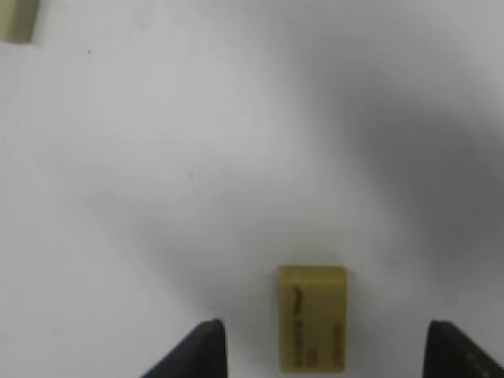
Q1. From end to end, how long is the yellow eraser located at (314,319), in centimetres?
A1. 3.3 cm

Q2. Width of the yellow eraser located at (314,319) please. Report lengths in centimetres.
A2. 2.1 cm

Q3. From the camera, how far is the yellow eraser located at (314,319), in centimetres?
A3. 15.0 cm

